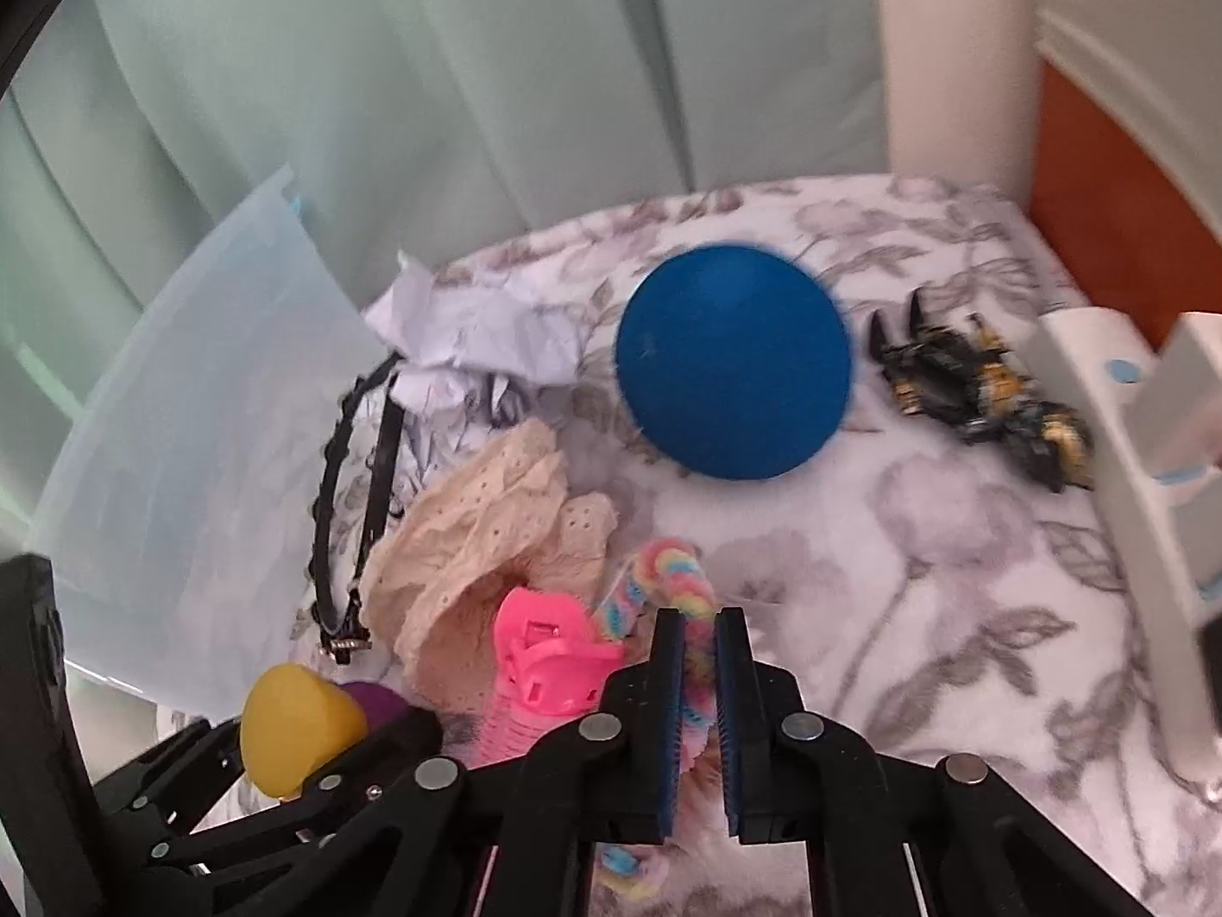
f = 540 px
- Euclidean distance the flowered cloth at (942,566) to the blue ball at (735,363): 95 mm
- width across the blue ball: 76 mm
- the blue ball z distance from camera: 146 mm
- depth of the flowered cloth: 162 mm
